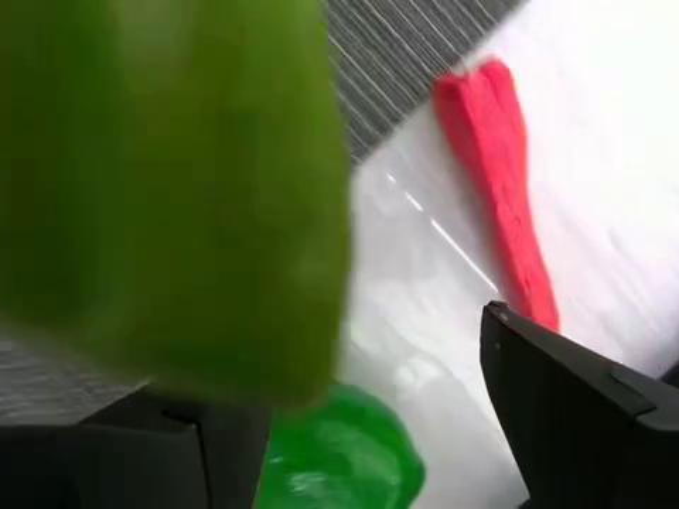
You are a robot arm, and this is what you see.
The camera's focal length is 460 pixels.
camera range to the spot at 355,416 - 6.9in
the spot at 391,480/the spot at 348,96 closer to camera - the spot at 391,480
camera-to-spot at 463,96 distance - 7.2in
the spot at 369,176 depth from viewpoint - 8.0in
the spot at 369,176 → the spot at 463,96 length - 2.0in
